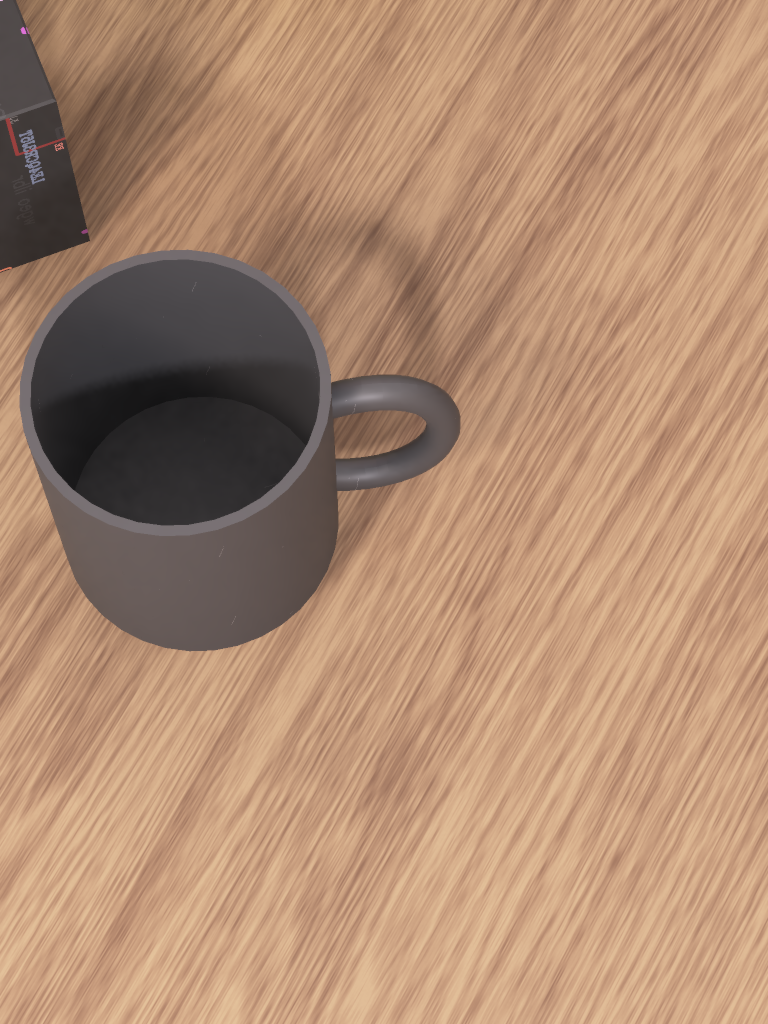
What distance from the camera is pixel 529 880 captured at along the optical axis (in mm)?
764

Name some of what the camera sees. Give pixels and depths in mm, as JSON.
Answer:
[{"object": "mug", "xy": [199, 439], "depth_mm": 810}]

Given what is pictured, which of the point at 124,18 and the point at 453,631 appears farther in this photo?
the point at 124,18

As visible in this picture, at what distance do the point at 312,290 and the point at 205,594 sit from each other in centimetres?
13.3

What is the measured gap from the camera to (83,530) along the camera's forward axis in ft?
2.354

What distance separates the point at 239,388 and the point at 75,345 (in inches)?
2.97

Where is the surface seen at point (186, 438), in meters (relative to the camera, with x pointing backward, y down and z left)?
(-0.810, -0.023, 0.061)

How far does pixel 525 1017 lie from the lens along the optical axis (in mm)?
750

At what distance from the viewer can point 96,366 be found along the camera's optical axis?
76.5 centimetres

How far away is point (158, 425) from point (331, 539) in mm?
69

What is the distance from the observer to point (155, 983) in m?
0.754

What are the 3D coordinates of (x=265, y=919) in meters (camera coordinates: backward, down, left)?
(-0.760, 0.118, 0.034)

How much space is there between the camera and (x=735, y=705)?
2.568 feet

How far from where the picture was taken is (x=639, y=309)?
829mm

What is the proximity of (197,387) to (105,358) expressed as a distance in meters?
0.049

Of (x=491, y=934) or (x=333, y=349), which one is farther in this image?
(x=333, y=349)

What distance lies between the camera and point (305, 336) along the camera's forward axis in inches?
28.44

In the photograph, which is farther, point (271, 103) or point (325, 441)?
point (271, 103)
